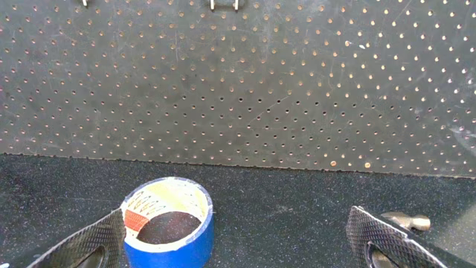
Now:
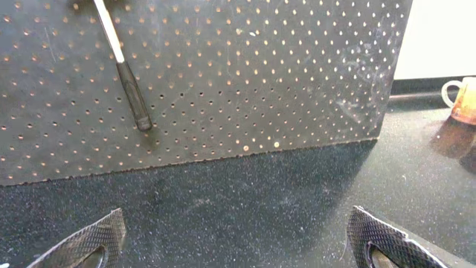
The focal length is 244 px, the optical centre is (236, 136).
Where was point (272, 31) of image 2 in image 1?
[385, 45]
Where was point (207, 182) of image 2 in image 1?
[291, 190]
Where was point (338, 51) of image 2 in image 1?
[463, 71]
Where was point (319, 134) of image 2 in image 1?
[420, 162]
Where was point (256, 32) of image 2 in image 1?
[367, 45]
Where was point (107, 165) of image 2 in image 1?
[200, 157]
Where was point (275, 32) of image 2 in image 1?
[388, 46]
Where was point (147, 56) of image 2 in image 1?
[254, 61]
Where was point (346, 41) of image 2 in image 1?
[475, 60]
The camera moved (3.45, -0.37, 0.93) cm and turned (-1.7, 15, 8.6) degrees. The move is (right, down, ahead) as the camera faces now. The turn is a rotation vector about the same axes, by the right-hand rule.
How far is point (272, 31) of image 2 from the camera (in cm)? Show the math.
Match in image 1: (385, 45)
Lens distortion: small
Corrected for the turn = (385, 45) rotated by (1.7, -15, -8.6) degrees = (296, 32)
Shift in x = 296 − 272 = 24 px
Pixels from centre = 296 − 236 = 60 px
Depth = (focal length × move right − pixels from centre × move ahead) ÷ shift = (244 × 3.45 − 60 × 0.93) ÷ 24 = (841.8 − 55.8) ÷ 24 = 786 ÷ 24 = 32.8 cm
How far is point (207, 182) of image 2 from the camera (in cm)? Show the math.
Match in image 1: (291, 190)
Lens distortion: small
Corrected for the turn = (291, 190) rotated by (1.7, -15, -8.6) degrees = (233, 177)
Shift in x = 233 − 207 = 26 px
Pixels from centre = 233 − 236 = -3 px
Depth = (focal length × move right − pixels from centre × move ahead) ÷ shift = (244 × 3.45 − (-3) × 0.93) ÷ 26 = (841.8 − (-2.79)) ÷ 26 = 844.59 ÷ 26 = 32.5 cm
